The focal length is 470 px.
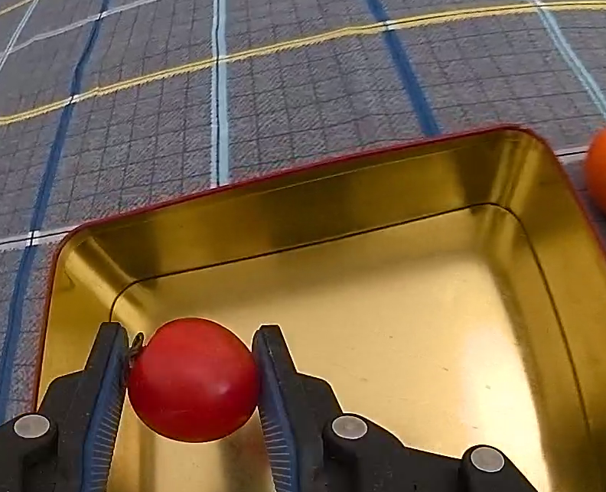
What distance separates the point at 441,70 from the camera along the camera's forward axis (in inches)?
9.17

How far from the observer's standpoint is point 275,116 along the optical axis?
0.764 feet

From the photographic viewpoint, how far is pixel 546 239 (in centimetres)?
15.4

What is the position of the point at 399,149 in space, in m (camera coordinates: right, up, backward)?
(0.032, 0.030, -0.147)

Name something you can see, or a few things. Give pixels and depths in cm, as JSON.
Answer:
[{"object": "open gold tin", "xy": [560, 232], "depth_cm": 14.3}, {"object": "grey plaid cloth", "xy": [262, 18], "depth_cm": 28.0}, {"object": "red tomato", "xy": [193, 379], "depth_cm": 9.6}]

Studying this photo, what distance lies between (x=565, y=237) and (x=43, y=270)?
226mm

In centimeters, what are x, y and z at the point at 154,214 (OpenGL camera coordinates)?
(-5.0, 1.0, -15.2)

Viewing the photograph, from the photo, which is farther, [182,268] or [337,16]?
[337,16]

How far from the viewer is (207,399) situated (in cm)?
9.6

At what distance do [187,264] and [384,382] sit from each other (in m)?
0.089

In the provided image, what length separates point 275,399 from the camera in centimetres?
9.0

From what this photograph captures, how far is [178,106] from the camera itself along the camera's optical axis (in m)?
0.249

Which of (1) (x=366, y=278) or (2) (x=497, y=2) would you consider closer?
(1) (x=366, y=278)

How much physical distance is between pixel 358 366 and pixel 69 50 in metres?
0.310

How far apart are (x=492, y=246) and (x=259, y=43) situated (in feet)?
0.591

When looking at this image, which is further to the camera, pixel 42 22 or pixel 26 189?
pixel 42 22

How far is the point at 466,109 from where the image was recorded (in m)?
0.217

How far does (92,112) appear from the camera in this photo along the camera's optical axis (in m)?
0.261
